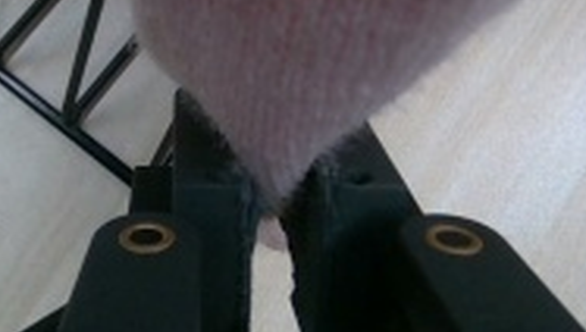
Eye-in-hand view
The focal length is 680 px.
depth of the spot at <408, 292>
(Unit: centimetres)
Roughly 7.5 centimetres from the viewpoint.
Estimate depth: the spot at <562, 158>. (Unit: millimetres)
It's about 227 millimetres away.
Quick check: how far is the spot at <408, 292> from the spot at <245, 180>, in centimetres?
Just about 2.4 centimetres.
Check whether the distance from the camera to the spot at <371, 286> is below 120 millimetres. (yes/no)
yes
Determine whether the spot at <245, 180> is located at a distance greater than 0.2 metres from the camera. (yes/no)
no
